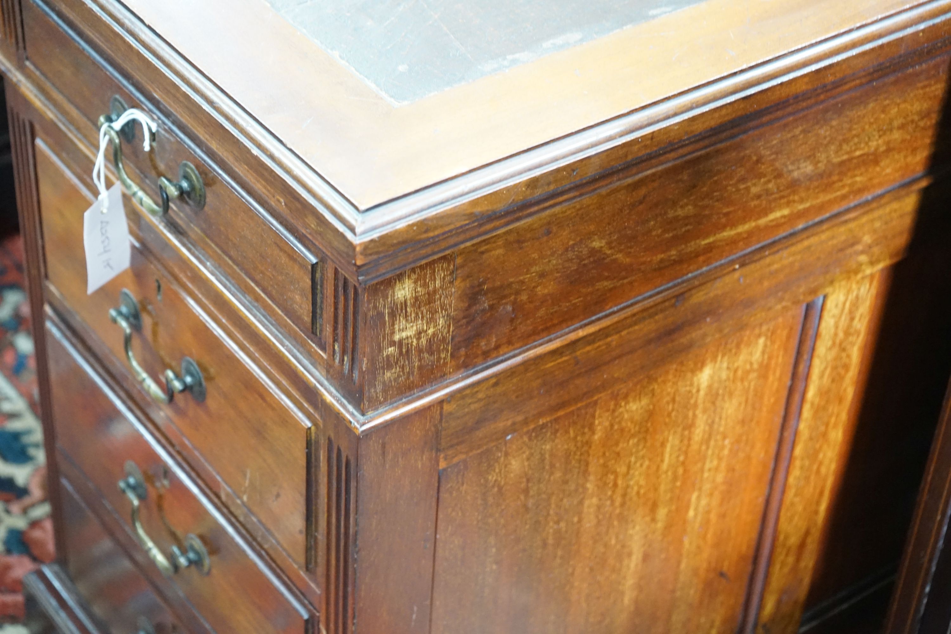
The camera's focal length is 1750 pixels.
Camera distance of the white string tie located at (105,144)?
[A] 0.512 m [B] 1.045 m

B

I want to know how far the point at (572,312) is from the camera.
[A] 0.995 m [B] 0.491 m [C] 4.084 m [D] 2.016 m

A

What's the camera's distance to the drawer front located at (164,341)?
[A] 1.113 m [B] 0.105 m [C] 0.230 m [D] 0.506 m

A

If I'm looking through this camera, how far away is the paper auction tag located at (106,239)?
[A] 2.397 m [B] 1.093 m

B

